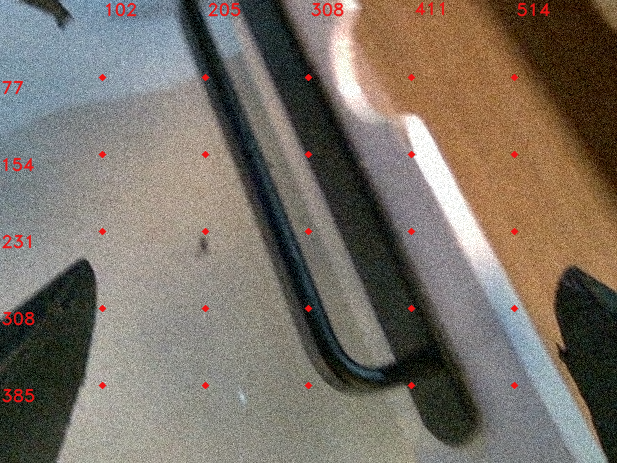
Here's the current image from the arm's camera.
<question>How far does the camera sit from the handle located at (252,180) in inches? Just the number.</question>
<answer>7</answer>
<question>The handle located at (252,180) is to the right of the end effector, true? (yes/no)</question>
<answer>No</answer>
